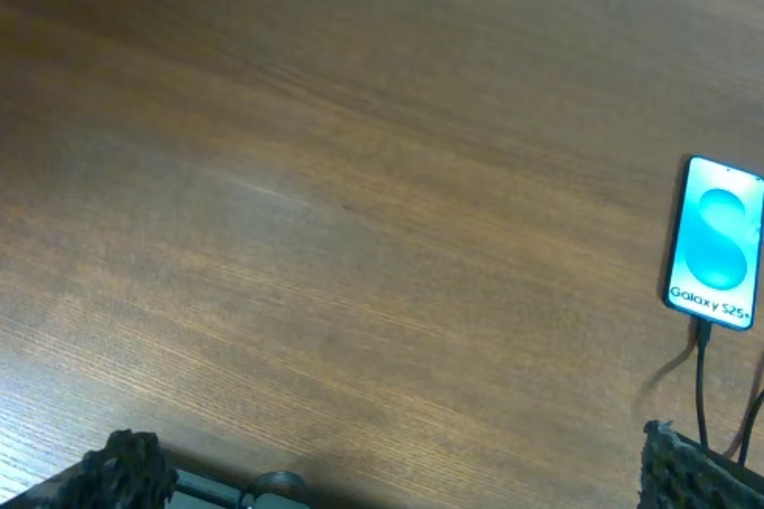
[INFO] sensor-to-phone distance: 17 in
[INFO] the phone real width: 3 in
